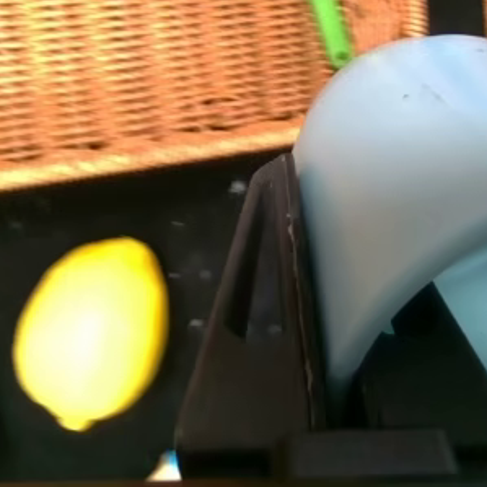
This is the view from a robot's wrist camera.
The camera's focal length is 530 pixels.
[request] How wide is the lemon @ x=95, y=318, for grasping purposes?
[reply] roughly 8.0 centimetres
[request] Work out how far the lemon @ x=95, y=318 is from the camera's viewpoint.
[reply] roughly 23.2 centimetres
